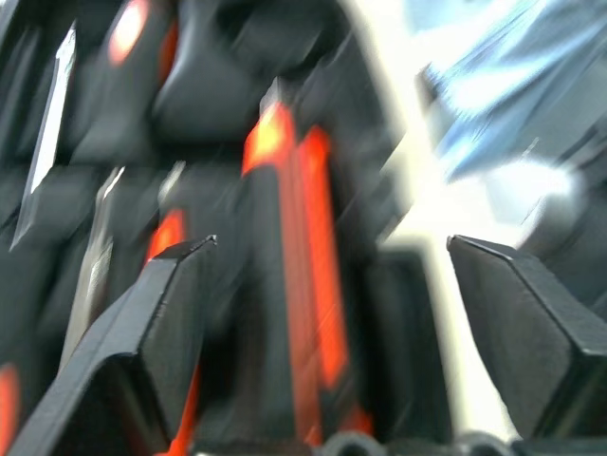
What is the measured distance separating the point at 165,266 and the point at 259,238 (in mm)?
39

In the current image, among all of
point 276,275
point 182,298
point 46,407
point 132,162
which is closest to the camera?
point 46,407

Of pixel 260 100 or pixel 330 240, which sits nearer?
pixel 330 240

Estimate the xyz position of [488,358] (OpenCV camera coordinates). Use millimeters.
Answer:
(40, 27, 80)

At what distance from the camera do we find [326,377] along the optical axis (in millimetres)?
94

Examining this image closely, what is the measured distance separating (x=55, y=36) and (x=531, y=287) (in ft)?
0.643

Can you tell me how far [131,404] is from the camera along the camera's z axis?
0.204 ft

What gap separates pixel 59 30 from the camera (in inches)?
6.28

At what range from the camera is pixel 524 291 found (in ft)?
0.230

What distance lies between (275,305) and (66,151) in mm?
95

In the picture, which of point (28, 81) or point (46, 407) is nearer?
point (46, 407)

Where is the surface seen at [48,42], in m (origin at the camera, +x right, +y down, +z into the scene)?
(-0.107, -0.079, 0.157)

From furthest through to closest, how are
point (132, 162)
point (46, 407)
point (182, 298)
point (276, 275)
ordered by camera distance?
point (132, 162), point (276, 275), point (182, 298), point (46, 407)

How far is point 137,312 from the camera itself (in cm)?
6.6

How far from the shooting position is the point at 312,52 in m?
0.168

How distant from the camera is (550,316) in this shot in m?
0.064

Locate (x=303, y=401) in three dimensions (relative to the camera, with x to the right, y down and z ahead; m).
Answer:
(0.000, 0.040, 0.089)

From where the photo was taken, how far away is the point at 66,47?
16.0 centimetres

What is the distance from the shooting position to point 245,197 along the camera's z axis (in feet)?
0.405

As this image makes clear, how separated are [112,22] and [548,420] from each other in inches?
8.03

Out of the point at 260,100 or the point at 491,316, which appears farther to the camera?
the point at 260,100

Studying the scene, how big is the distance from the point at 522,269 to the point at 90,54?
0.178m

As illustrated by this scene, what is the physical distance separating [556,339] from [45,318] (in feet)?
0.408
